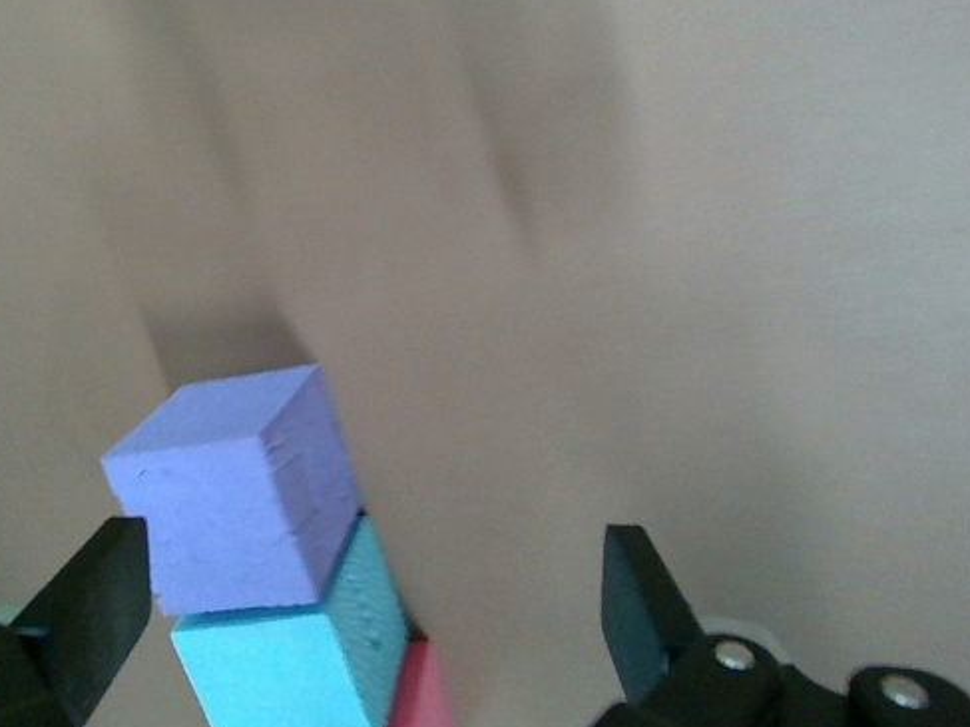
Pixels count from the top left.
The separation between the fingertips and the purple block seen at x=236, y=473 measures 8.5 cm.
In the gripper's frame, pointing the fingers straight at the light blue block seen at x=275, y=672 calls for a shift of 3.9 cm to the left and 7.7 cm down.
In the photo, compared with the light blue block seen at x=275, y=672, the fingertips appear higher.
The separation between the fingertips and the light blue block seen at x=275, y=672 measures 12.0 cm.
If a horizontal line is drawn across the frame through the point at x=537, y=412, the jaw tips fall below it.
